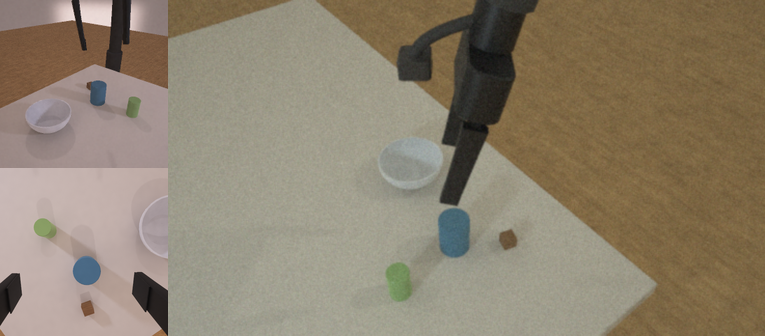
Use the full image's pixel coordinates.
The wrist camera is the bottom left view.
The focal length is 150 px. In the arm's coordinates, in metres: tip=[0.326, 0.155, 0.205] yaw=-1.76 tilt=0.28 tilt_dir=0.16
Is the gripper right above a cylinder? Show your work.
Cylinder: pixel (86, 270)
Going straight down, the gripper lands at: (80, 268)
Gap right in the picture ≈ 0.010 m
Gap up in the picture ≈ -0.003 m
Picture right, in the arm's axes = (cos(yaw), sin(yaw)) = (cos(-1.76), sin(-1.76)) = (-0.188, -0.982)
Picture up, in the arm's axes = (-sin(yaw), cos(yaw)) = (0.982, -0.188)
Move = gap right * picture right + gap up * picture up = 0.010 * (-0.188, -0.982) + (-0.003) * (0.982, -0.188) = (-0.005, -0.009) m
Goal = tip + move = (0.326, 0.155) + (-0.005, -0.009) = (0.321, 0.146) m
Distance to move = sqrt((-0.005)^2 + (-0.009)^2) = 0.010 m
Lined up (within 0.02 m)? 0.010 < 0.02, so yes
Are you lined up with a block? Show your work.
Block: pixel (87, 308)
Going straight down, the gripper lands at: (80, 268)
Gap right in the picture ≈ 0.011 m
Gap up in the picture ≈ -0.086 m
Picture right, in the arm's axes = (cos(yaw), sin(yaw)) = (cos(-1.76), sin(-1.76)) = (-0.188, -0.982)
Picture up, in the arm's axes = (-sin(yaw), cos(yaw)) = (0.982, -0.188)
Move = gap right * picture right + gap up * picture up = 0.011 * (-0.188, -0.982) + (-0.086) * (0.982, -0.188) = (-0.087, 0.005) m
Goal = tip + move = (0.326, 0.155) + (-0.087, 0.005) = (0.239, 0.160) m
Distance to move = sqrt((-0.087)^2 + 0.005^2) = 0.087 m
Lined up (within 0.02 m)? 0.087 >= 0.02, so no
